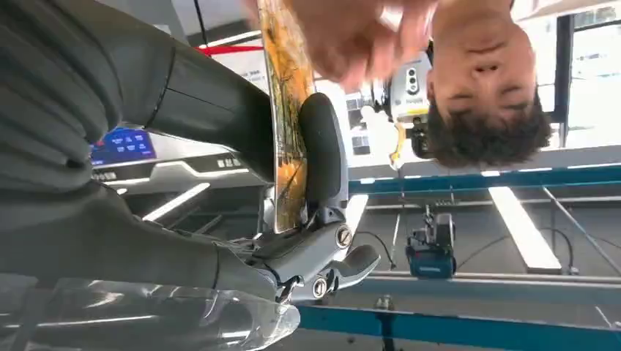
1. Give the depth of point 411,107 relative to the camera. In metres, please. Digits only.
1.72
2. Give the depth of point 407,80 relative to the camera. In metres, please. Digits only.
1.69
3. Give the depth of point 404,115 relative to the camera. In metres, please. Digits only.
1.76
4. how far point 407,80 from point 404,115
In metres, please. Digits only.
0.19
